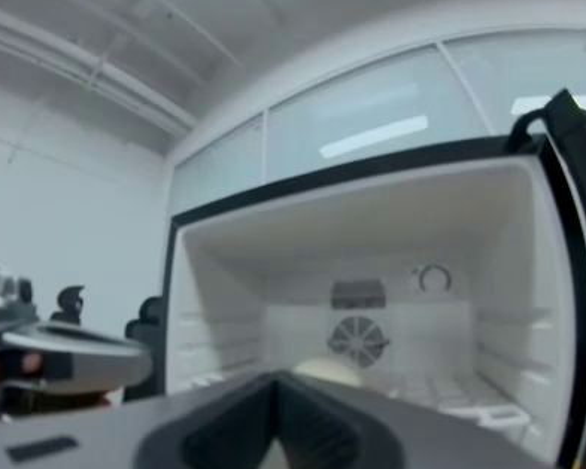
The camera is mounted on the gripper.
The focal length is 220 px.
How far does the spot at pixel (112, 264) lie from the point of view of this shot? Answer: 1.35 m
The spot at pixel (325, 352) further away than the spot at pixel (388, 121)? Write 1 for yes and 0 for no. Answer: 0
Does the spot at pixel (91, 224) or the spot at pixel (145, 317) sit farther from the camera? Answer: The spot at pixel (91, 224)
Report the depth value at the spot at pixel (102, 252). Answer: 1.32 m
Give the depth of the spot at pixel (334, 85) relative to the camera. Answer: 1.21 m
